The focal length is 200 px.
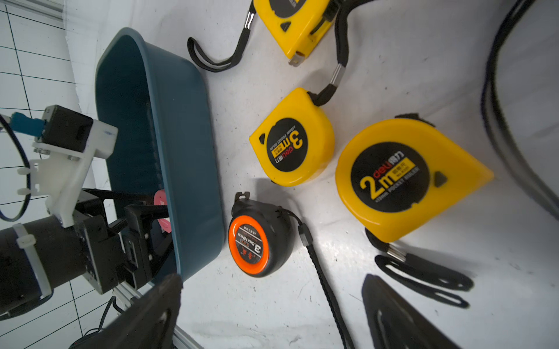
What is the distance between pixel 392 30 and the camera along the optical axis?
113mm

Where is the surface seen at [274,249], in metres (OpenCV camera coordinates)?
(0.002, 0.053, 0.147)

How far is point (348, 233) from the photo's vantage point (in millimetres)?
146

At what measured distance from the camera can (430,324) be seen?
2.56 inches

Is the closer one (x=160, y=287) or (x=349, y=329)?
(x=160, y=287)

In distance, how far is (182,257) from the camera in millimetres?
172

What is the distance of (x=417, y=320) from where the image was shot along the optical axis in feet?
0.22

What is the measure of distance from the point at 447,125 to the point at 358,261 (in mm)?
98

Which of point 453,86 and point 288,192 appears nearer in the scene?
point 453,86

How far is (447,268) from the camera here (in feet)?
0.37

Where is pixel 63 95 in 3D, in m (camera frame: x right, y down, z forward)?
(-0.611, -0.217, 0.571)

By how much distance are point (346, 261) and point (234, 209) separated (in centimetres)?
9.8

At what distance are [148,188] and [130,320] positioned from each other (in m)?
0.27

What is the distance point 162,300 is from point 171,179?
108 mm

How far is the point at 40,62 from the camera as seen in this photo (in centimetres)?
54.2

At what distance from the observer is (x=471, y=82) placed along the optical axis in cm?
9.7

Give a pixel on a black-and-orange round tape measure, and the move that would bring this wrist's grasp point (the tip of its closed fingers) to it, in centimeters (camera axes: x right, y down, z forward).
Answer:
[257, 241], offset (-1.2, -0.2, 5.8)

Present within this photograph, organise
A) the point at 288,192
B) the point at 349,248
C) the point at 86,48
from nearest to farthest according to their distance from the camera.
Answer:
the point at 349,248, the point at 288,192, the point at 86,48

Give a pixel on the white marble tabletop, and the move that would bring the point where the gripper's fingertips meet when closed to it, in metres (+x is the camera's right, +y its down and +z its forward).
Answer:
(408, 75), offset (0.078, -0.104, 0.016)
